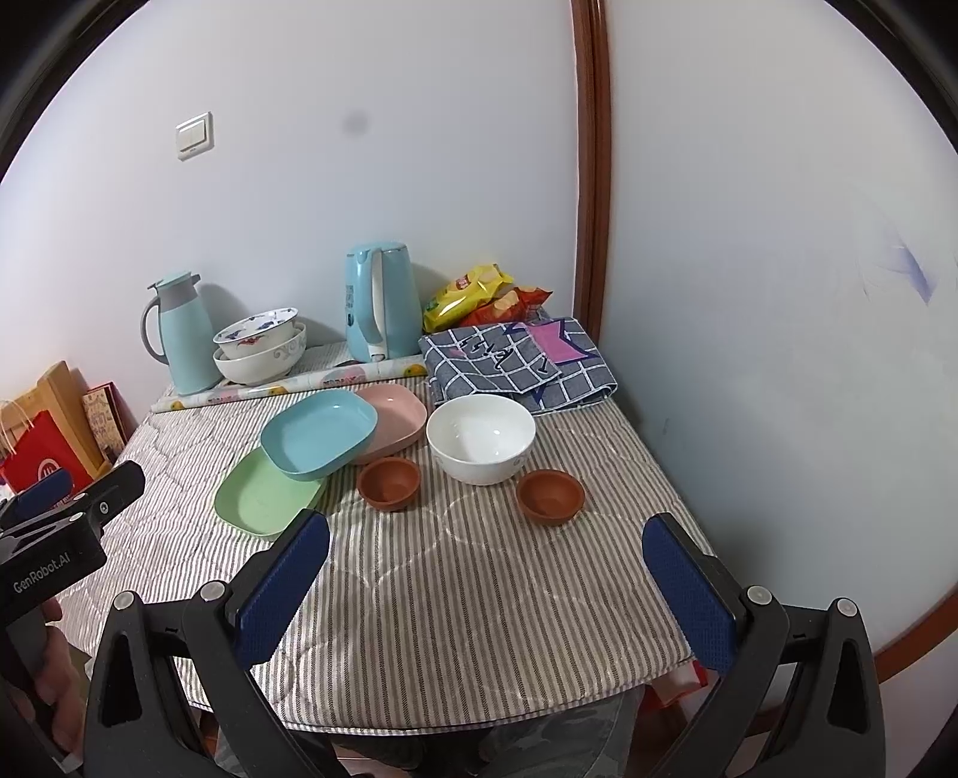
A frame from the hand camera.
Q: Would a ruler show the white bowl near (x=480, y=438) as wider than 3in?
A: Yes.
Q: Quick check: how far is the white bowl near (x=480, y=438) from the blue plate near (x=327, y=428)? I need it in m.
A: 0.196m.
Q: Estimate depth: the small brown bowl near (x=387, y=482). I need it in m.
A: 0.410m.
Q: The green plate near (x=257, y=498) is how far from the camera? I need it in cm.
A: 38.8cm.
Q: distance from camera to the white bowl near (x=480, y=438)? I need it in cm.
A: 45.6cm.
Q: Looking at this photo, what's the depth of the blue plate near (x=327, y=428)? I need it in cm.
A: 44.1cm.
